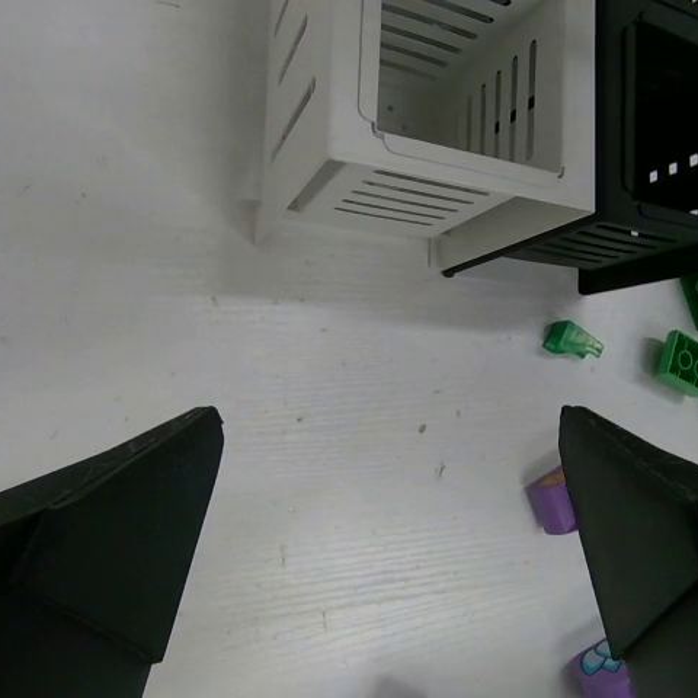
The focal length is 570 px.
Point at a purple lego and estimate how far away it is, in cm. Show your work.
Pixel: (551, 503)
Edge pixels: (542, 476), (558, 535)
Size in pixels = sqrt((558 - 542)^2 + (535 - 476)^2) = 61 px
Real size: about 3.6 cm
Distance = focal length * real size / size in pixels = 570 * 3.6 / 61 = 33.6 cm
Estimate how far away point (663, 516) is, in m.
0.089
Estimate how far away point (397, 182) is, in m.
0.224
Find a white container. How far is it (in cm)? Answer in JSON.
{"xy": [375, 182], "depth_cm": 22.6}
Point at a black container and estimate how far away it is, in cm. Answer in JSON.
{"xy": [697, 240], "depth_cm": 24.0}
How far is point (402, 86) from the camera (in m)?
0.294
